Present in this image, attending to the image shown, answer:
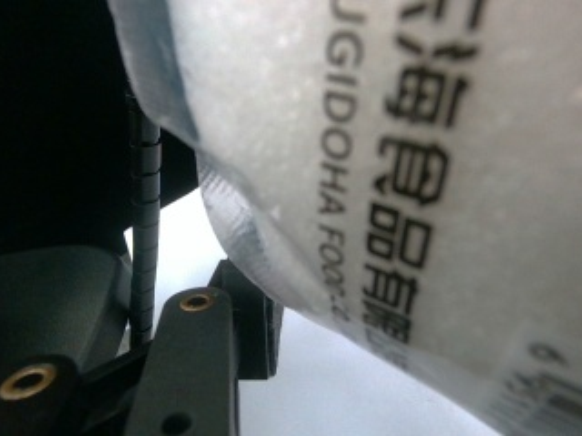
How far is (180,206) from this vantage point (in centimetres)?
34.1

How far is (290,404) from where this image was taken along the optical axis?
0.653 feet

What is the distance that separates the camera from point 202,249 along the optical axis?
296 millimetres

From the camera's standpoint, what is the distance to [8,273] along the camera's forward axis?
0.20 metres

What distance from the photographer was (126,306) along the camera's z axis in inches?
7.15

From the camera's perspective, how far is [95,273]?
0.612 ft

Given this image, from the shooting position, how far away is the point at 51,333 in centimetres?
16.5

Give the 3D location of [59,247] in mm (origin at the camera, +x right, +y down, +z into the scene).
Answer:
(-113, 15, 202)

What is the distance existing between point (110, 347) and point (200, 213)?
0.17 m

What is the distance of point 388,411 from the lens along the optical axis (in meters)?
0.18

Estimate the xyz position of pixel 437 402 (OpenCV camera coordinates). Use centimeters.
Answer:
(6.7, 8.4, 17.5)

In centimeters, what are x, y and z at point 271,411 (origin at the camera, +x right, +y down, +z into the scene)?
(-0.9, 9.8, 20.0)

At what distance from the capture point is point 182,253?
300 mm
